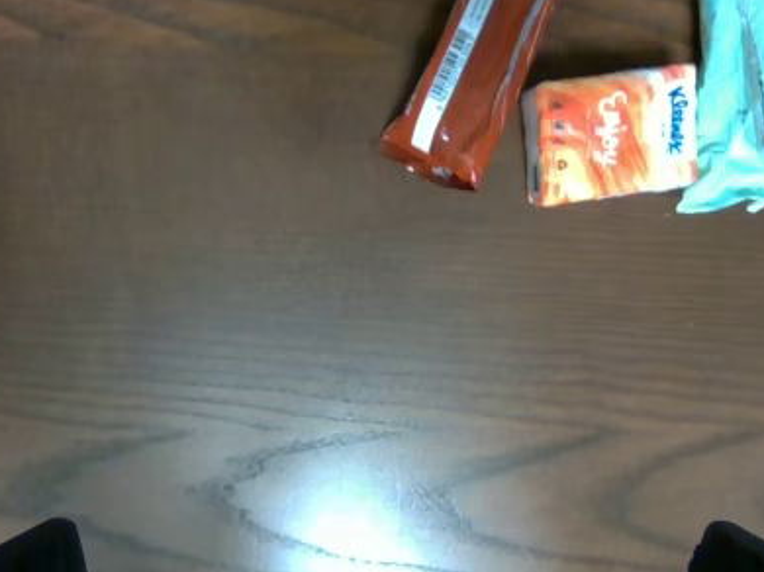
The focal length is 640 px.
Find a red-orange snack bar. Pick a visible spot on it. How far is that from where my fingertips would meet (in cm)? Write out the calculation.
Where the fingertips would meet: at (379, 558), depth ≈ 9.5 cm
Red-orange snack bar: at (443, 134), depth ≈ 28.3 cm
Ahead = object depth − fingertip depth = 28.3 − 9.5 = 18.8 cm
Right of the fingertips ≈ 2.7 cm
Down from the fingertips ≈ -12.2 cm
Straight-line distance = √(ahead² + right² + down²) = √(18.8² + 2.7² + (-12.2)²) = 22.6 cm
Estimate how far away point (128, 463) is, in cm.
31.7
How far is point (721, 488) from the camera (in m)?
0.344
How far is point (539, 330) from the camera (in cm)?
32.2
